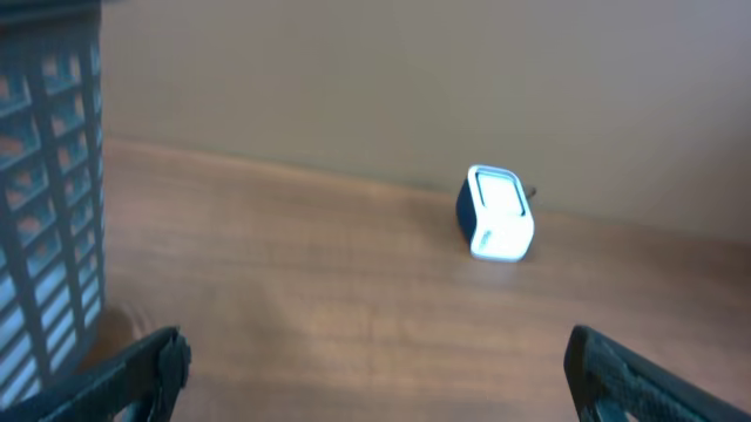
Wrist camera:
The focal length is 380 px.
How far would my fingertips travel in a straight line to get to the basket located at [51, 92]? -> 8.1 in
